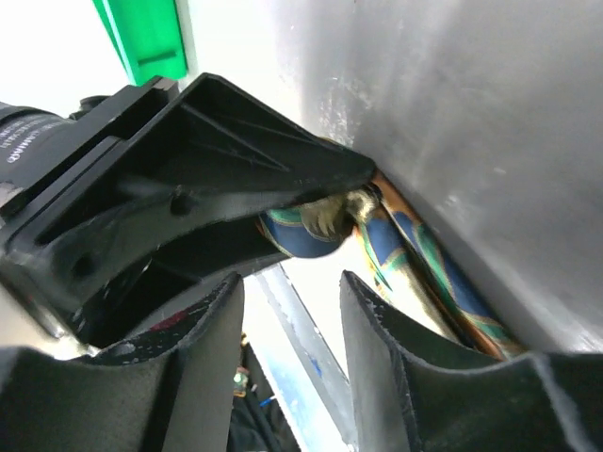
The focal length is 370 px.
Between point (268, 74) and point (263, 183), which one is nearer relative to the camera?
point (263, 183)

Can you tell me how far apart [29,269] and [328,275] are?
0.184 m

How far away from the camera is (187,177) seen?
0.128m

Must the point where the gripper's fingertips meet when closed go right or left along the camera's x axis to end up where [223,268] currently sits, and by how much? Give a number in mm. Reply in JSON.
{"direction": "left", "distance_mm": 29}

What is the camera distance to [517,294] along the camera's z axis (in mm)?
113

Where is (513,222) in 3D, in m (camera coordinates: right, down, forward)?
(0.061, -0.002, 0.105)

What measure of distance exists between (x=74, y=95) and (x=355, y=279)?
2.715 ft

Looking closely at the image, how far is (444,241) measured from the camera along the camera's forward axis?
134 mm

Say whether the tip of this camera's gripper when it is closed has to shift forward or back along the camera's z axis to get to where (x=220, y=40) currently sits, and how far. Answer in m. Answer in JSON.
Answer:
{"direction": "forward", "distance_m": 0.128}

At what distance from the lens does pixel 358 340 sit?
101mm

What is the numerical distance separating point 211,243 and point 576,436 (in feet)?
0.485

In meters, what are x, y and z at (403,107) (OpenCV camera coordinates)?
(0.035, -0.042, 0.128)

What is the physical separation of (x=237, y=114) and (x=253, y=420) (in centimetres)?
106.4

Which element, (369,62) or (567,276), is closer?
(567,276)

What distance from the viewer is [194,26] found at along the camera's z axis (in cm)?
32.6

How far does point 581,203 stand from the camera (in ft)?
0.282

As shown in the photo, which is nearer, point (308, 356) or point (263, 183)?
point (263, 183)

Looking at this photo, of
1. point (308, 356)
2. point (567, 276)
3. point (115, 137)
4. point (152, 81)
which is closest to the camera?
point (567, 276)

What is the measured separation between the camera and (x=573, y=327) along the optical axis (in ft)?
0.327

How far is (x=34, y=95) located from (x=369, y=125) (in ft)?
2.641

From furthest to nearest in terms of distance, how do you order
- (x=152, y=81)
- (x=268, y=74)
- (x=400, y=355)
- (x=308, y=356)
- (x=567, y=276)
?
(x=308, y=356)
(x=268, y=74)
(x=152, y=81)
(x=567, y=276)
(x=400, y=355)

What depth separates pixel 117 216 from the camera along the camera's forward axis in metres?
0.104

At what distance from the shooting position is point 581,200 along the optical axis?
0.280 feet

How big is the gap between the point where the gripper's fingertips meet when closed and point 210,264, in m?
0.036

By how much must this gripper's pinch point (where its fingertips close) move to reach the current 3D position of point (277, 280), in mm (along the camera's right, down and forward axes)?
(-21, 33, 239)

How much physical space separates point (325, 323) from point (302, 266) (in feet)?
0.167

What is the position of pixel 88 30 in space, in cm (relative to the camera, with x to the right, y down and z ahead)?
(-39.1, -36.4, 66.9)
